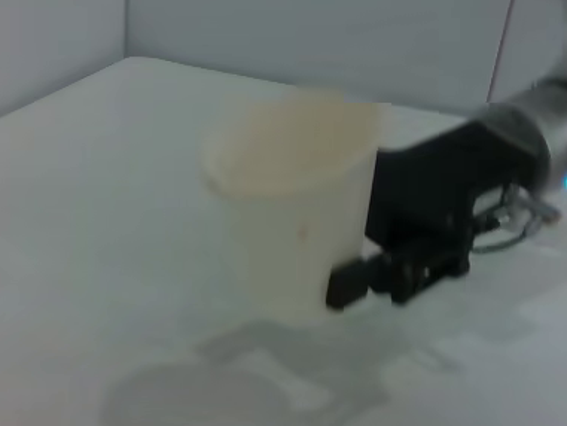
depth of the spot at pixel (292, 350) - 19.6 inches
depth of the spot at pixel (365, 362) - 19.5 inches
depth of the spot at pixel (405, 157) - 17.6 inches
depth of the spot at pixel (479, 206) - 17.0 inches
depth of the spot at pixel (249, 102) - 35.4 inches
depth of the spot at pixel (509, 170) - 17.2 inches
